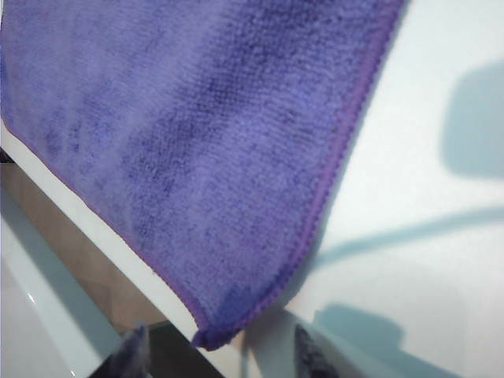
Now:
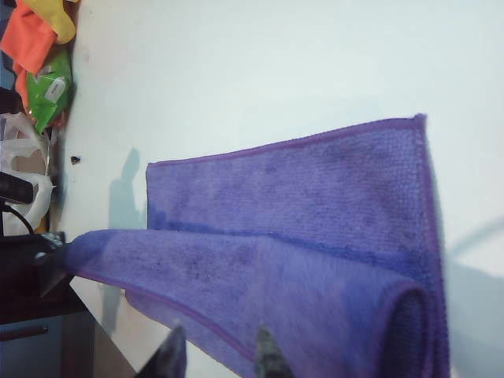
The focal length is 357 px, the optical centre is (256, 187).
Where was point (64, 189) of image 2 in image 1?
out of view
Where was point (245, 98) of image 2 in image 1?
out of view
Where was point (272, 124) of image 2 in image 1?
out of view
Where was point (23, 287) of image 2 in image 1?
out of view
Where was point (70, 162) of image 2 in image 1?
out of view
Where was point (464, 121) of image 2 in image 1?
out of view
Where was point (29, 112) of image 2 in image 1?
out of view
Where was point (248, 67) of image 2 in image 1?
out of view
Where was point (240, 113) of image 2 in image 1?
out of view
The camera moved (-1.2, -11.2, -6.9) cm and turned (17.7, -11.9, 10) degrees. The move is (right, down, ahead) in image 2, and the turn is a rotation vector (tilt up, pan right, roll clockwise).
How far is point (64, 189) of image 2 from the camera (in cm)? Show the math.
In image 1: out of view, so can't triangulate
Estimated depth ≈ 72.0 cm
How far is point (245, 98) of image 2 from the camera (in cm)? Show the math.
In image 1: out of view, so can't triangulate
Estimated depth ≈ 25.2 cm
